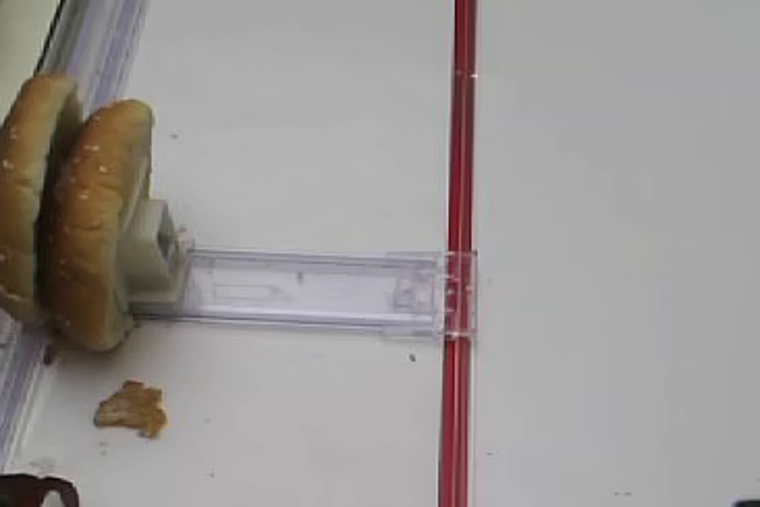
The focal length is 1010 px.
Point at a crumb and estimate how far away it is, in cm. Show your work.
Position in the image: (138, 406)
Edge pixels: (104, 401), (165, 414)
Span in pixels = sqrt((165 - 104)^2 + (414 - 401)^2) = 62 px
True span ≈ 2.4 cm
Distance from the camera = focal length * true span / span in pixels = 1010 * 2.4 / 62 = 39.1 cm
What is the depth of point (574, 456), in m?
0.36
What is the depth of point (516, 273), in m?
0.41
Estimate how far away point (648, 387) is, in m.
0.38
